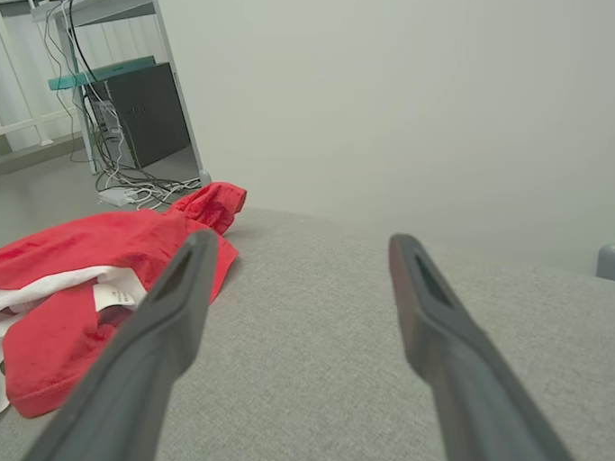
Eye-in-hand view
[request] How far is point [547, 27] away from the garment at [67, 290] (inches)?
[reply] 24.4
[request] Work out how far point [127, 111] is from point [240, 87]. [inches]
[reply] 47.5
[request] Estimate the camera's range to point [240, 87]. [inches]
[reply] 39.4
[request] Say the depth of the garment at [67, 290]. [inches]
[reply] 14.1
[request] distance from camera to point [127, 111] (inches)?
[reply] 78.3
